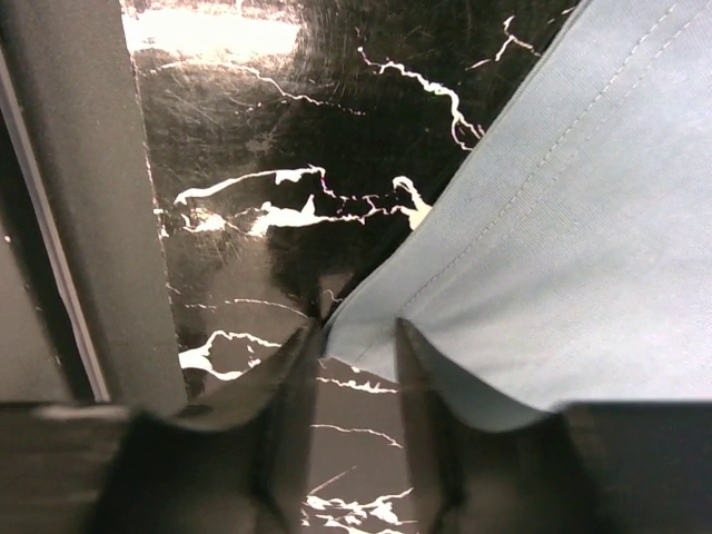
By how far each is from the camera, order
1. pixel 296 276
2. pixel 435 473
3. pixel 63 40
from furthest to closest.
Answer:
1. pixel 296 276
2. pixel 63 40
3. pixel 435 473

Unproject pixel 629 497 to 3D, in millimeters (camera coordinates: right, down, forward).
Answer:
(19, 16, 30)

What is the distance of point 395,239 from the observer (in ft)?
0.442

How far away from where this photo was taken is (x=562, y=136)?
118 millimetres

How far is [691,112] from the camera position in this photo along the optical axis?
11.6cm

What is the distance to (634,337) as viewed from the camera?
159 mm

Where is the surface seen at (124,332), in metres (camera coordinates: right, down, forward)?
(-0.082, 0.021, 0.149)

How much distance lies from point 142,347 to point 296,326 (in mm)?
56

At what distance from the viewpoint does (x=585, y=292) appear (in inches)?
5.78

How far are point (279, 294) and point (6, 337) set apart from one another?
0.094 meters

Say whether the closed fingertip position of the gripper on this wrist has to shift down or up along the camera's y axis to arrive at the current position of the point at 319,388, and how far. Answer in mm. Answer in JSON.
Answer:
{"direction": "down", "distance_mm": 26}

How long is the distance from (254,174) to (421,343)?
6.6cm

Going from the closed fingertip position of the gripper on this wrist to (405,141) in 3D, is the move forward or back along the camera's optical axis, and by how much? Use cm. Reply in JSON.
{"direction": "back", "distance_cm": 3.1}

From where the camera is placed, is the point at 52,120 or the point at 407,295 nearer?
the point at 52,120

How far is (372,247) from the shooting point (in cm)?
13.6

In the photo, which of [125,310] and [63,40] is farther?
[125,310]

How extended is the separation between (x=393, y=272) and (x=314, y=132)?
0.049m

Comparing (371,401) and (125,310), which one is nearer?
(125,310)

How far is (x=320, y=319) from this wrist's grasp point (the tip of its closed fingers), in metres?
0.012

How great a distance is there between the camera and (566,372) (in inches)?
6.60

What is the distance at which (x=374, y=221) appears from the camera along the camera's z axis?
131 mm

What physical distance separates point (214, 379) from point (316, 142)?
99 mm

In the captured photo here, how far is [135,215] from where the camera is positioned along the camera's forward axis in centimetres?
12.6

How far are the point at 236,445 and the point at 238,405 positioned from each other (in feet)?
0.105

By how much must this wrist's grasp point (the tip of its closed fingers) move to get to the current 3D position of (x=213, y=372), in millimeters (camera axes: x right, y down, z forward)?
(-53, 18, 13)

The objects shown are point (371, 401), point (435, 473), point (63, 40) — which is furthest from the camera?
point (371, 401)

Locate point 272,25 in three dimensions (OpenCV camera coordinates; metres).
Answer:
(-0.021, -0.058, 0.102)
